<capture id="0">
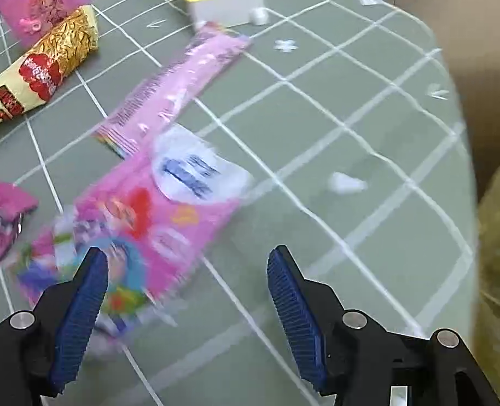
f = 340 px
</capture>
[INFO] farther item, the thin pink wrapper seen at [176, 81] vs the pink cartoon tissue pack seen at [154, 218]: The thin pink wrapper.
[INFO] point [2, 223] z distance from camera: 0.15 m.
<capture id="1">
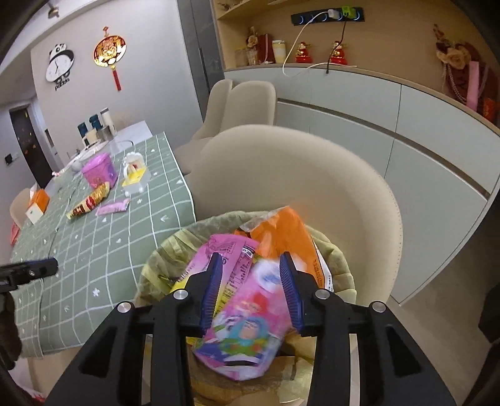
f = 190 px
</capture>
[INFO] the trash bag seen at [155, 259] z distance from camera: 0.19 m.
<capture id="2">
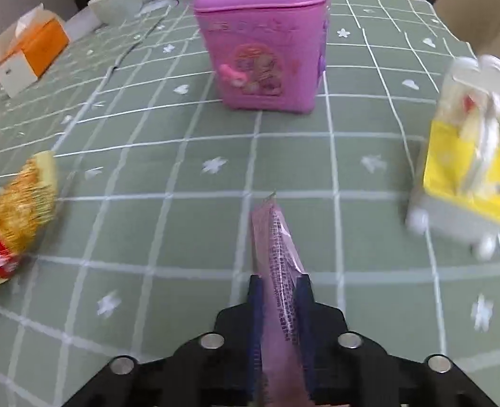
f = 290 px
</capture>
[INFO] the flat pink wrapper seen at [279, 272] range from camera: 0.12 m.
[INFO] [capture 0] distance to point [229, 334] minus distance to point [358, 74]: -0.06 m.
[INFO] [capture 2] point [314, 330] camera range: 0.08 m.
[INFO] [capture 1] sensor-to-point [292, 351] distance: 0.12 m.
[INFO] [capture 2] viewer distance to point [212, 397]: 0.06 m.
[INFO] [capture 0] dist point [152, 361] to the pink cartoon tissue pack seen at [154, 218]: 0.06 m.
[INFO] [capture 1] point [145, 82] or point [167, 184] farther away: Point [145, 82].
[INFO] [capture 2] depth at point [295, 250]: 0.14 m.
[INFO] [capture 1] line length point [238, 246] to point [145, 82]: 2.24 m.
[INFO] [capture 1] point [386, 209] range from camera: 0.16 m.
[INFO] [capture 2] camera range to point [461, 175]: 0.12 m.
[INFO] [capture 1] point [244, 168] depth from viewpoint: 0.28 m.
